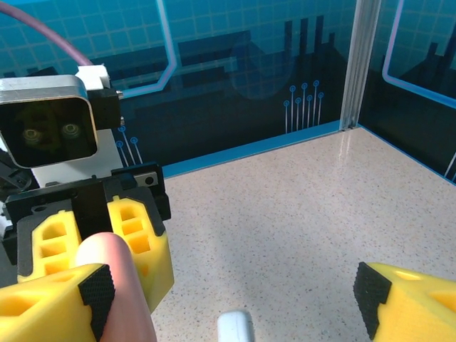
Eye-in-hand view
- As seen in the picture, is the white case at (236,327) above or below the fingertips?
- below
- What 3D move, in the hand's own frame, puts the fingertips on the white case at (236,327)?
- right by 0.8 cm, down by 28.8 cm, forward by 18.2 cm
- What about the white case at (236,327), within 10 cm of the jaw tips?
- no
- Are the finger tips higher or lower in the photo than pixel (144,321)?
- higher
